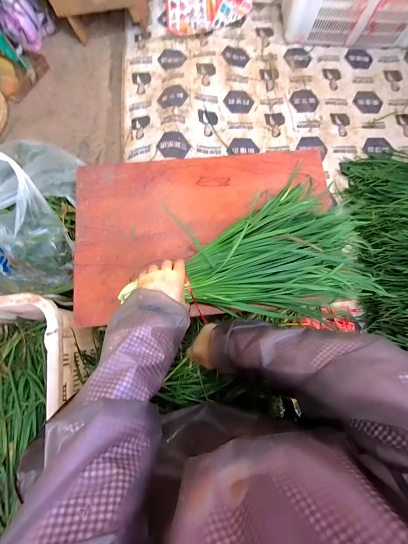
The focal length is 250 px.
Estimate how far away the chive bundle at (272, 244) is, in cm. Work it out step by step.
Opposite edges: (185, 290), (384, 290)
True size ≈ 40.8 cm
Size in pixels = 384 - 185 = 199 px
Depth = focal length × true size / size in pixels = 250 × 40.8 / 199 = 51.3 cm
